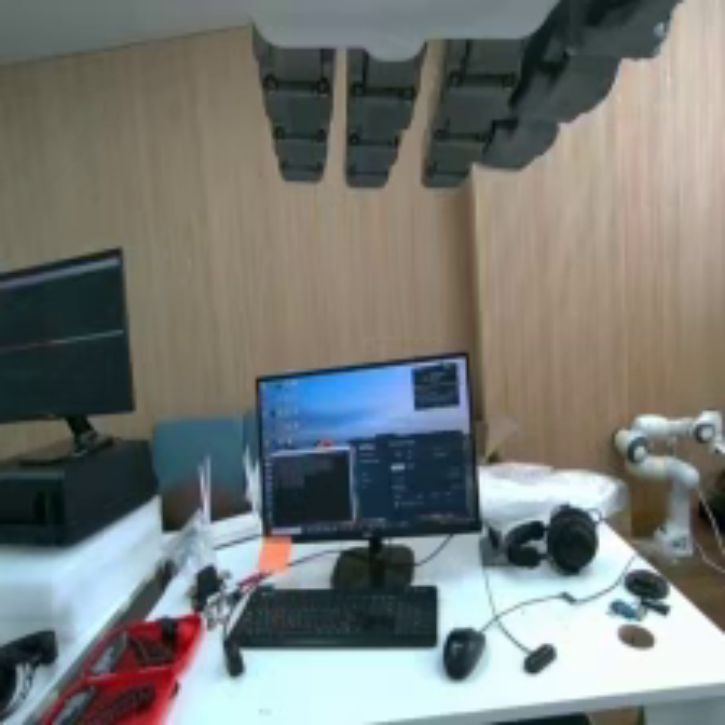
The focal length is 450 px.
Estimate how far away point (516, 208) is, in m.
2.56
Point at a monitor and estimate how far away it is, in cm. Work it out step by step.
Position in the image: (373, 454)
Edges: (262, 466), (475, 450)
Apparent size = √((475 - 262)² + (466 - 450)²) = 214 px
Real size ≈ 53.7 cm
Depth = focal length · real size / apparent size = 450 · 53.7 / 214 = 112.9 cm
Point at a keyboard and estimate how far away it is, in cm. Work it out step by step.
Position in the image: (270, 616)
Edges: (241, 616), (435, 616)
Apparent size = 435 - 241 = 194 px
Real size ≈ 43.3 cm
Depth = focal length · real size / apparent size = 450 · 43.3 / 194 = 100.4 cm
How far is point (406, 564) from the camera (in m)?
1.11
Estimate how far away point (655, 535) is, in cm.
256.2
